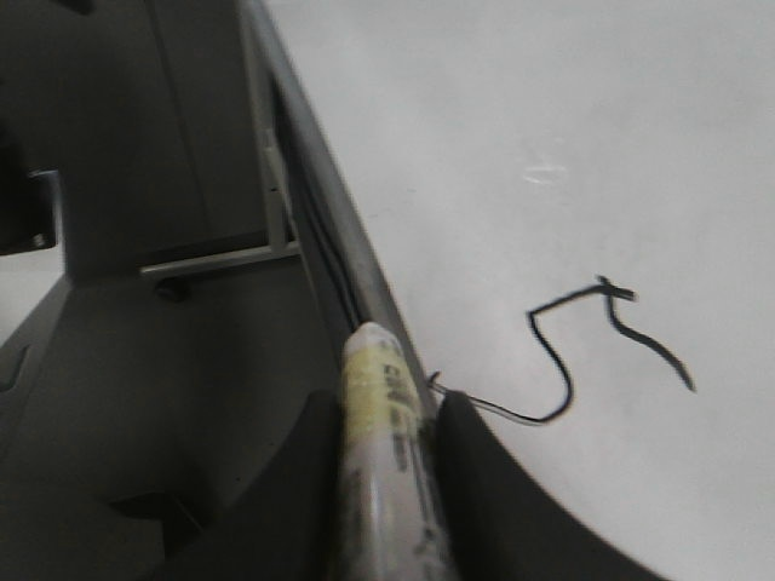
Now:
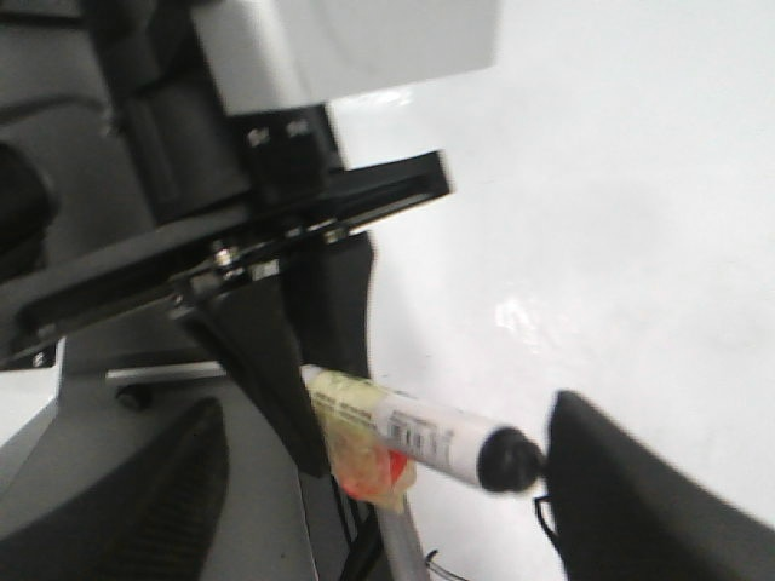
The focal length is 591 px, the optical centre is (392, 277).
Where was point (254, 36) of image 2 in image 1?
moved
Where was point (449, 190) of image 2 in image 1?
moved
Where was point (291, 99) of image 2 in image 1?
moved
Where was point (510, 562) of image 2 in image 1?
[510, 373]
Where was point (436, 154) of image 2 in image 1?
moved
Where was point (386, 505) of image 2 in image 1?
moved
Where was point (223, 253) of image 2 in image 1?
moved
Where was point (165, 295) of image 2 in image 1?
moved
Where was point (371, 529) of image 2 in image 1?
hidden
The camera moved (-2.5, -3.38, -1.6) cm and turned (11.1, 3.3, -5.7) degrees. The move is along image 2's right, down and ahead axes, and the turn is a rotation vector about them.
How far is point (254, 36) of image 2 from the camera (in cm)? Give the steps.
Same point in image 1: it moved, so can't triangulate
Depth ≈ 12.7 cm
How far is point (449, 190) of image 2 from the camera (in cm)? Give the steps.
Same point in image 1: it moved, so can't triangulate
Depth ≈ 24.0 cm
